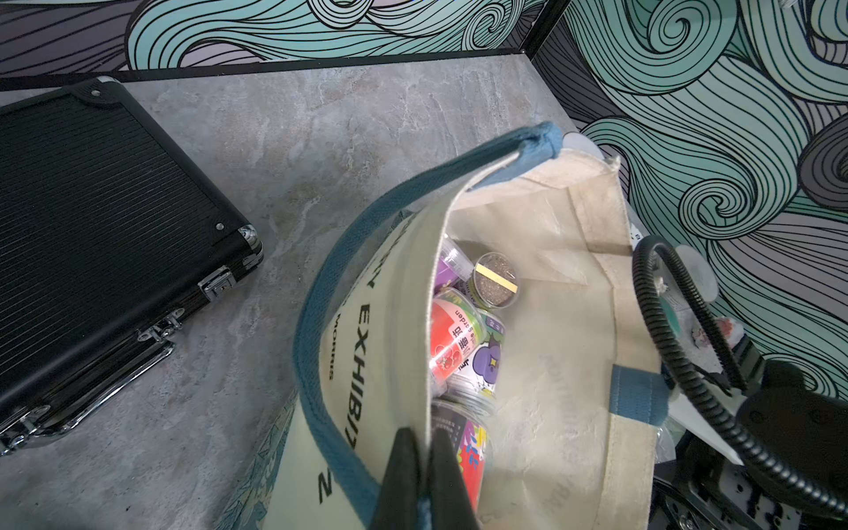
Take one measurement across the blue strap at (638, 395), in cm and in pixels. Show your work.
Actual span ≈ 4.2 cm
Edges: (633, 419), (644, 371)
Span in the image = √((644 - 633)² + (419 - 371)²) = 49 px
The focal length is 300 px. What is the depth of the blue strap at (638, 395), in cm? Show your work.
Distance = focal length · actual span / span in the image = 300 · 4.2 / 49 = 25.7 cm
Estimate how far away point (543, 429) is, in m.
0.289
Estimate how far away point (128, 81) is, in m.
0.365
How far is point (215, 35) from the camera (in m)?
0.390
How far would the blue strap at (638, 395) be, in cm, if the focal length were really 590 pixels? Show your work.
Distance = focal length · actual span / span in the image = 590 · 4.2 / 49 = 50.6 cm
